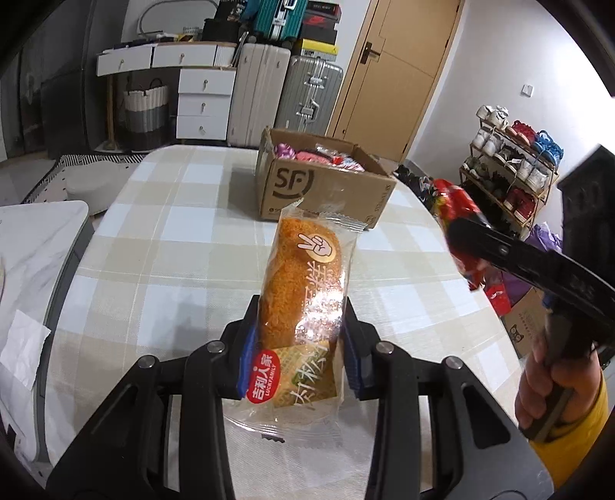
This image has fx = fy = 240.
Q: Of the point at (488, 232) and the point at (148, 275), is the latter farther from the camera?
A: yes
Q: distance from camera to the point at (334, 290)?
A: 10.7 cm
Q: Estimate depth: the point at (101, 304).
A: 18.9 cm
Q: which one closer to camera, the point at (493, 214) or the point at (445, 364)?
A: the point at (445, 364)
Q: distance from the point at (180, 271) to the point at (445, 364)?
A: 27.7 cm
